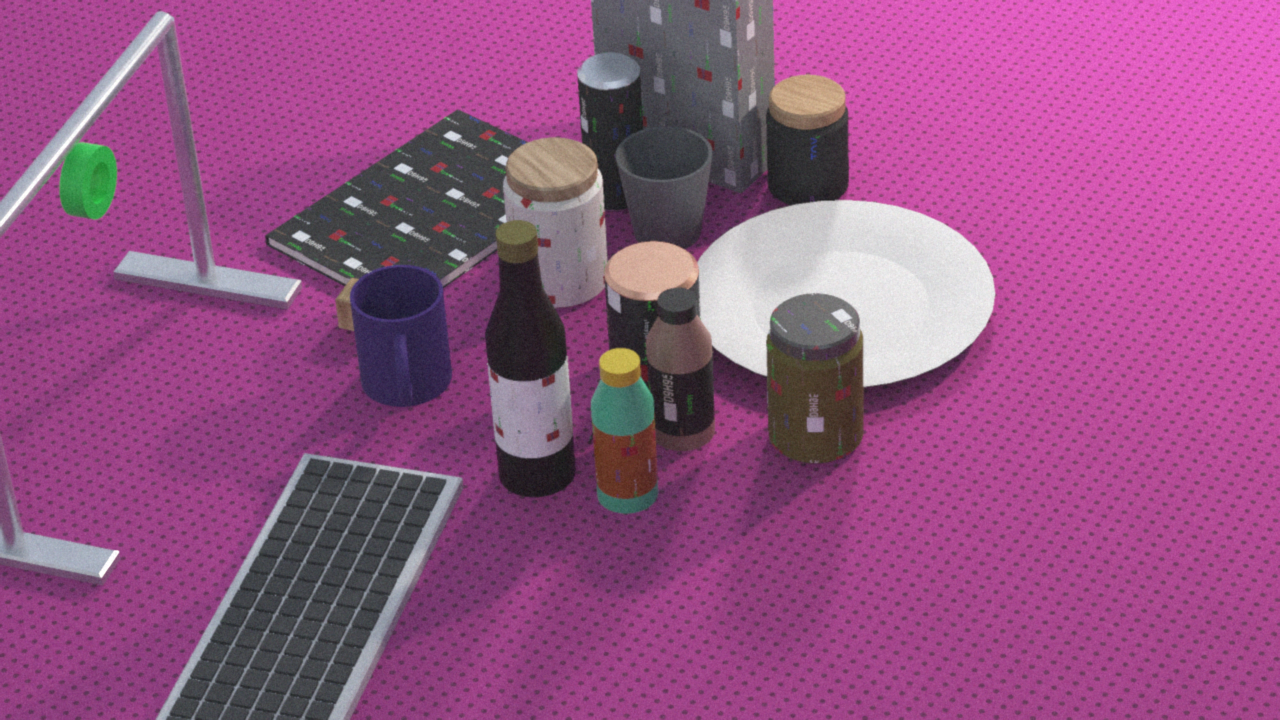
Less than 180 cm from the camera: is that where the cup seen at column 665, row 183 is? Reply YES or NO.
=> NO.
Estimate, in the real 3D scene, the distance from the jar seen at column 561, row 215 to the can seen at column 609, row 115. Report lengths in centimetres. Number only.
=> 14
Work out how far the jar seen at column 561, row 215 is from the camera's viewpoint. Report lengths in centimetres. Number only.
=> 243
distance from camera to the plate seen at column 857, row 261 in centimetres? Number only.
=> 252
how far away is the can seen at column 609, row 115 from the camera in this shot
Report lengths in centimetres. Number only.
=> 253
